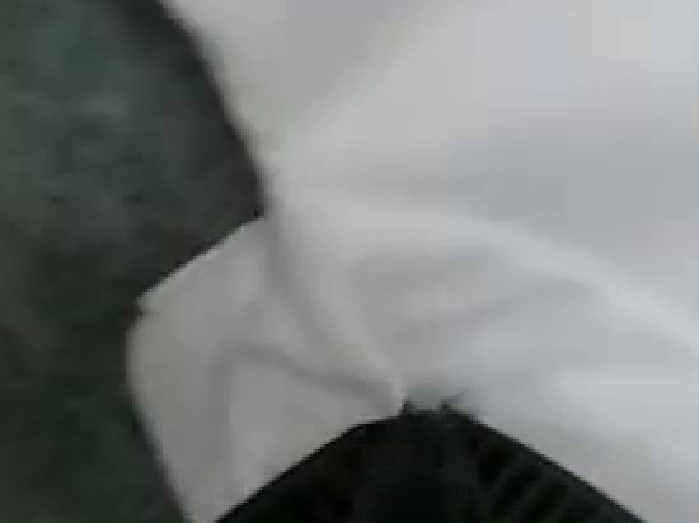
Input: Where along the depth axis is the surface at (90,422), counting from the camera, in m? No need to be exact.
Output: Its depth is about 0.13 meters.
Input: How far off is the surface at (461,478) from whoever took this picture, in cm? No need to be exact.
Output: 12 centimeters or so.
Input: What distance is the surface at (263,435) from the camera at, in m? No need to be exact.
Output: The surface at (263,435) sits about 0.13 meters away.
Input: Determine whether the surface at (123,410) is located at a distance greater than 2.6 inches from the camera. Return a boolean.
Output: True
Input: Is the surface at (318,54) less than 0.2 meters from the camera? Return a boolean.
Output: True
